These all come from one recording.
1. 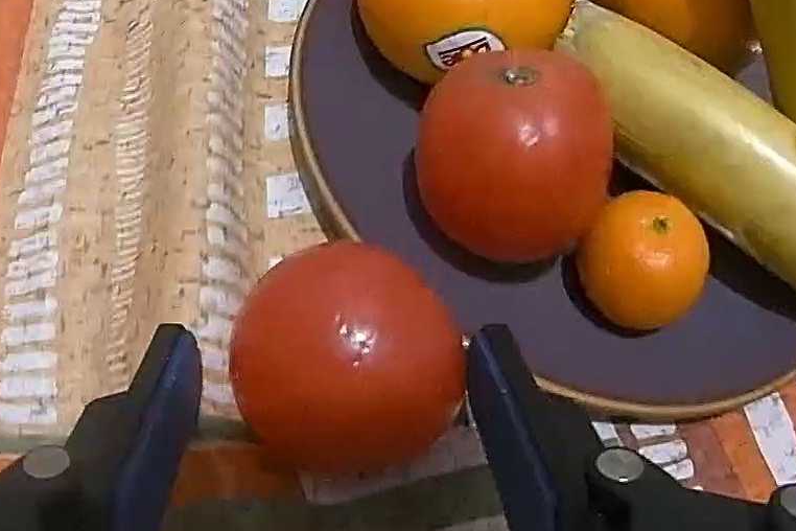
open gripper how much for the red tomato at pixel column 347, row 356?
roughly 0.043 m
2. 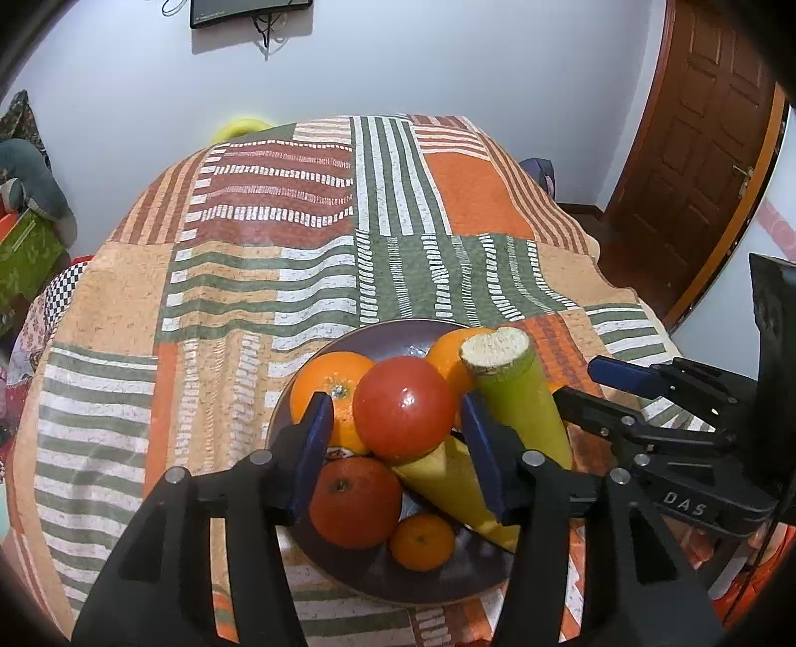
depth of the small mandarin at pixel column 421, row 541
roughly 0.123 m
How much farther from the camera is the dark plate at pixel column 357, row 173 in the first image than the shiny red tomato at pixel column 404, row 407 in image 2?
0.036 m
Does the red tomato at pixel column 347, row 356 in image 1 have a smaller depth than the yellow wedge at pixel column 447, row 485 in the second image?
yes
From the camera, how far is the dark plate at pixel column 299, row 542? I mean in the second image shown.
roughly 0.126 m
